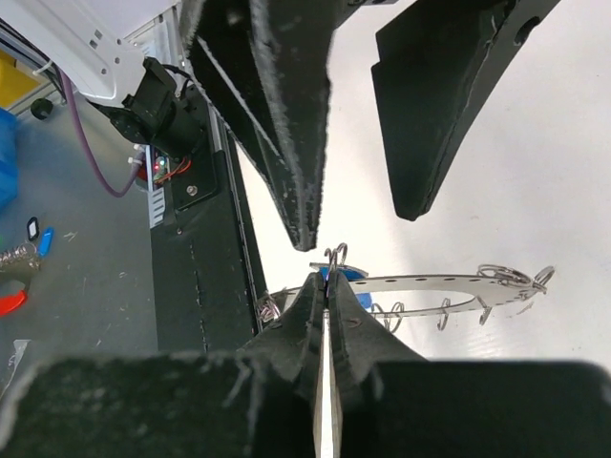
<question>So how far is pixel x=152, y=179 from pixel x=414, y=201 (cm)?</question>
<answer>50.8 cm.</answer>
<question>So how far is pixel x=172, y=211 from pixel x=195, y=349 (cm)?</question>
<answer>18.9 cm.</answer>
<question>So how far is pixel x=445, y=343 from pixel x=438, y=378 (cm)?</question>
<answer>35.8 cm.</answer>
